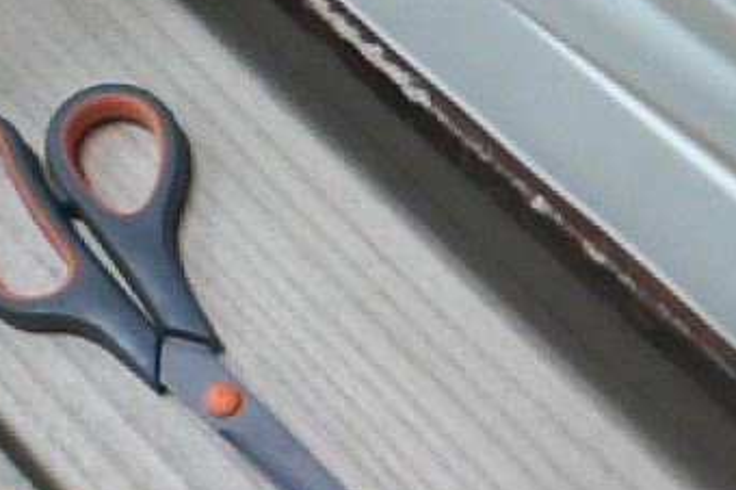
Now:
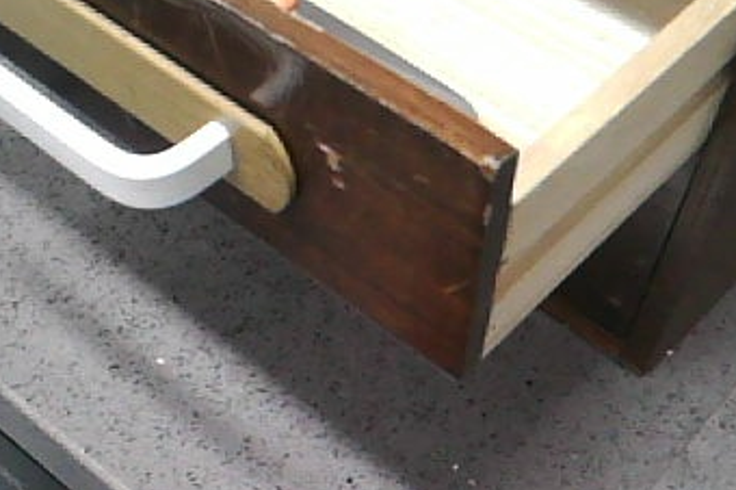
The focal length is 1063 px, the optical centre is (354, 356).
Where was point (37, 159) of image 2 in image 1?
out of view
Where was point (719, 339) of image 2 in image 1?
out of view
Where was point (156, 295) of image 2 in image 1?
out of view
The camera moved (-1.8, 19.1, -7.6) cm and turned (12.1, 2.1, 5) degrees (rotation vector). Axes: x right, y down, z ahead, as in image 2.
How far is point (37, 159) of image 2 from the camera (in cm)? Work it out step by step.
In image 1: out of view, so can't triangulate
Depth ≈ 48.0 cm
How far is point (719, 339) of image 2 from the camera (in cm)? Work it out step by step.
In image 1: out of view, so can't triangulate
Depth ≈ 43.7 cm
